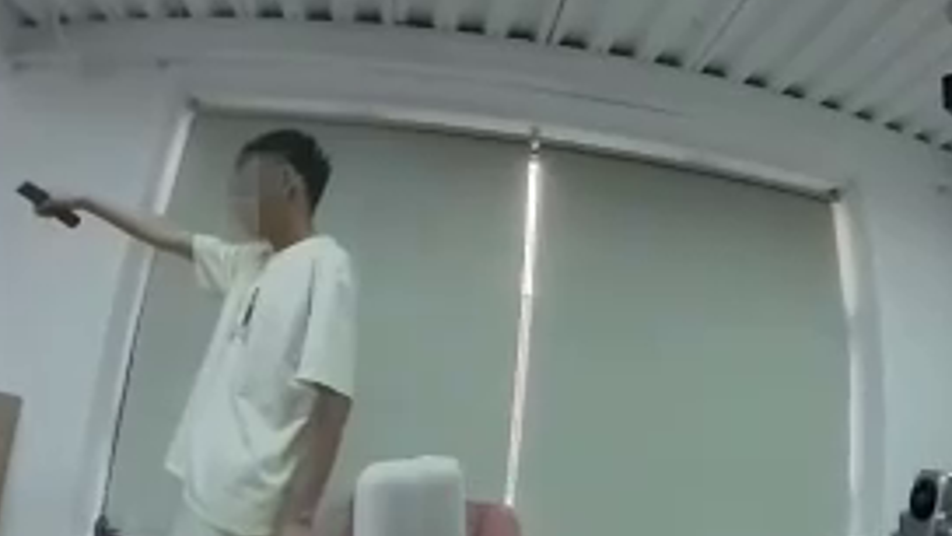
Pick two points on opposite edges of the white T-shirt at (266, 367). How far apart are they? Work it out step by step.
Real size ≈ 61.1 cm
Endpoints: (247, 533), (279, 255)
Size in the image = √((279 - 247)² + (533 - 255)²) = 280 px
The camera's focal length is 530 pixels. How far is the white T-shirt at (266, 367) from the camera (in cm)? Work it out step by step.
Distance = focal length · real size / size in the image = 530 · 61.1 / 280 = 115.7 cm
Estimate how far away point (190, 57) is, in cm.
229.7
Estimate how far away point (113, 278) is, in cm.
212.5
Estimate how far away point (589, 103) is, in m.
2.31
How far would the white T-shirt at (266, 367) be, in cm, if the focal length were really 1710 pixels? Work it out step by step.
Distance = focal length · real size / size in the image = 1710 · 61.1 / 280 = 373.1 cm
